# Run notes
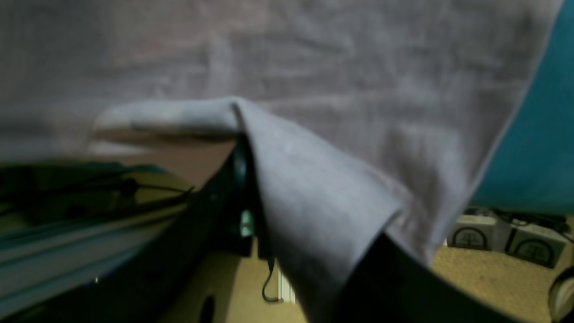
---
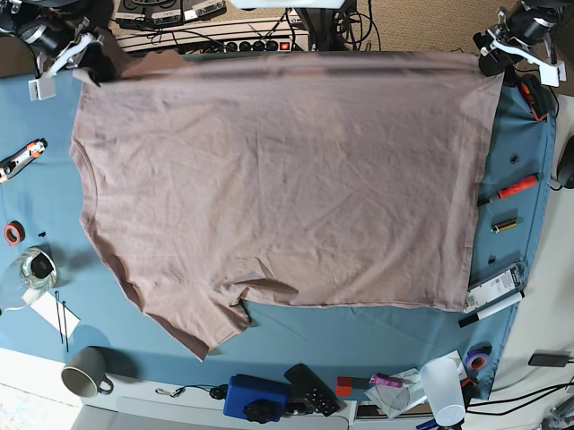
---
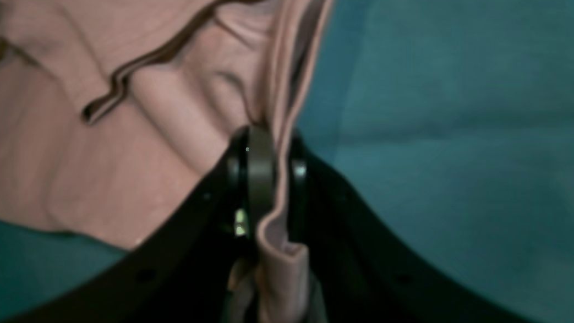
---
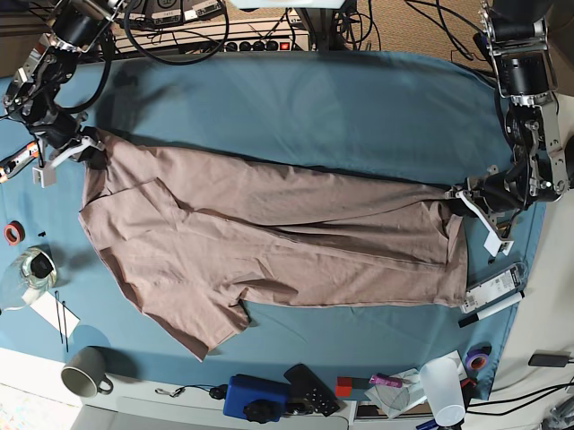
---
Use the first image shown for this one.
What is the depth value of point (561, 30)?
11.6cm.
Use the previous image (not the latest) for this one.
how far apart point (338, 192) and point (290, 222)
1.9cm.
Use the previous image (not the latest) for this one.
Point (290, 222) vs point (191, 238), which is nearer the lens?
Point (191, 238).
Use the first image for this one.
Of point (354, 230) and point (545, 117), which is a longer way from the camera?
Point (545, 117).
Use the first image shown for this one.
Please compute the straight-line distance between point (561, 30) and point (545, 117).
3.2cm.
